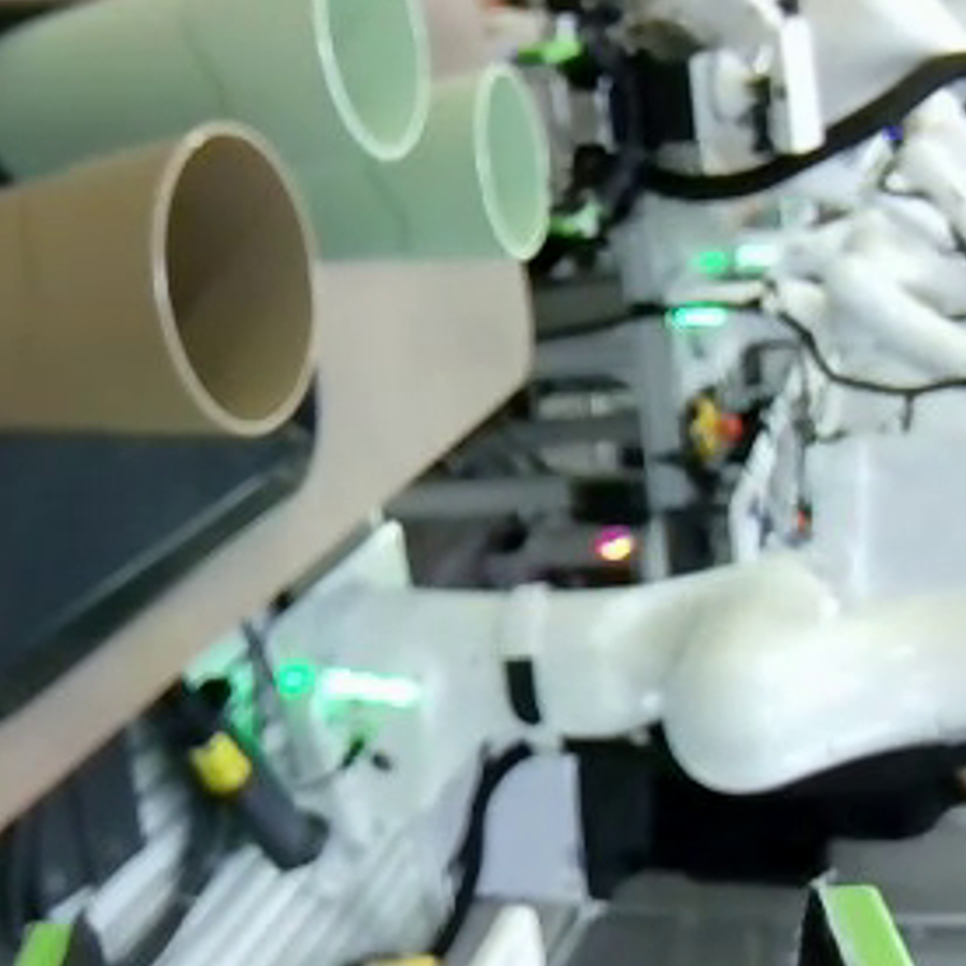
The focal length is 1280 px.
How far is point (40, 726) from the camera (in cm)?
50.1
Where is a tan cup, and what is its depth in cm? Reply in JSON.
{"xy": [127, 292], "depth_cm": 31.3}
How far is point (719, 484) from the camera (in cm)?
239.1
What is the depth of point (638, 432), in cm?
247.4
